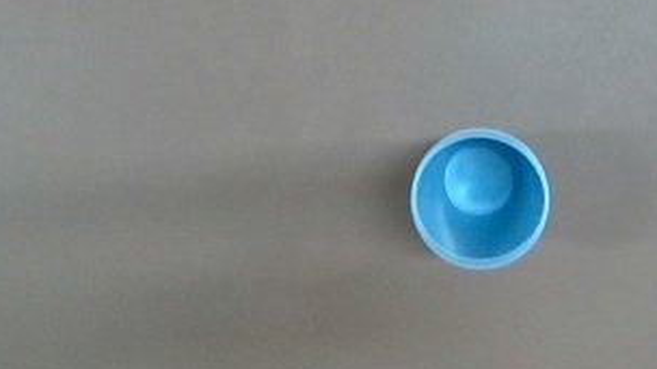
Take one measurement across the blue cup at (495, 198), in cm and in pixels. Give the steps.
True size ≈ 8.6 cm
Opposite edges: (411, 198), (547, 198)
Size in the image = 547 - 411 = 136 px
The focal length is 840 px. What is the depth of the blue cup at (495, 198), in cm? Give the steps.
Distance = focal length * true size / size in the image = 840 * 8.6 / 136 = 53.1 cm
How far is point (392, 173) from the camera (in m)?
0.580
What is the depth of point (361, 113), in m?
0.579
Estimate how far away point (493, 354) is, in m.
0.580
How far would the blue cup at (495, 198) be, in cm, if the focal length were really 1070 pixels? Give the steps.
Distance = focal length * true size / size in the image = 1070 * 8.6 / 136 = 67.7 cm
